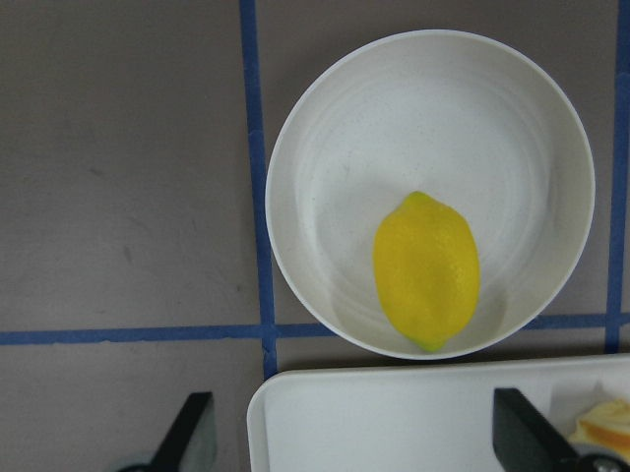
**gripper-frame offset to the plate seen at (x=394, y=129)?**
Right 3.7 centimetres, up 11.1 centimetres, forward 14.5 centimetres.

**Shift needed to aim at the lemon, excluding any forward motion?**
Right 4.7 centimetres, up 3.0 centimetres.

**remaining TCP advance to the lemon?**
Approximately 9.1 centimetres.

